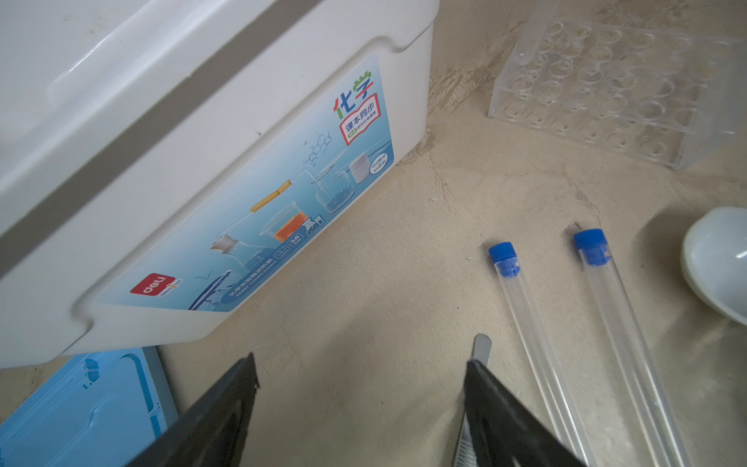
Turned upside down by a half turn, would the image show the white bin at (190, 120) in its left half?
no
Which side edge of the image is the test tube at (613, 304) close to, left or right?
right
